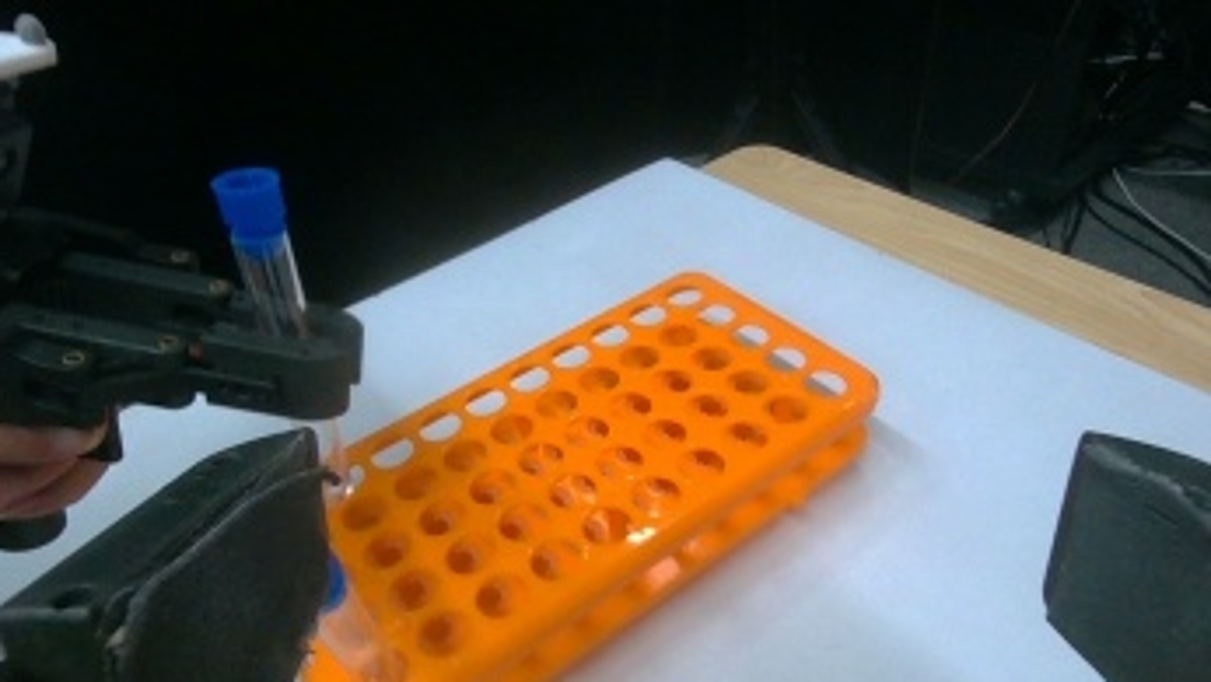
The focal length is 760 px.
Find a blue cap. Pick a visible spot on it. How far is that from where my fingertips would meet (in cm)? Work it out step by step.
Where the fingertips would meet: at (667, 462), depth: about 11.2 cm
Blue cap: at (246, 187), depth: about 18.5 cm
Forward = object depth - fingertip depth = 18.5 - 11.2 = 7.3 cm
Right of the fingertips: about -9.7 cm
Down from the fingertips: about -6.3 cm
Distance = sqrt(forward^2 + right^2 + down^2) = sqrt(7.3^2 + (-9.7)^2 + (-6.3)^2) = 13.7 cm
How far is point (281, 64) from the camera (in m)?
0.959
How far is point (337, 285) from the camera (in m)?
1.174
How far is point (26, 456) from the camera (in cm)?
21.1
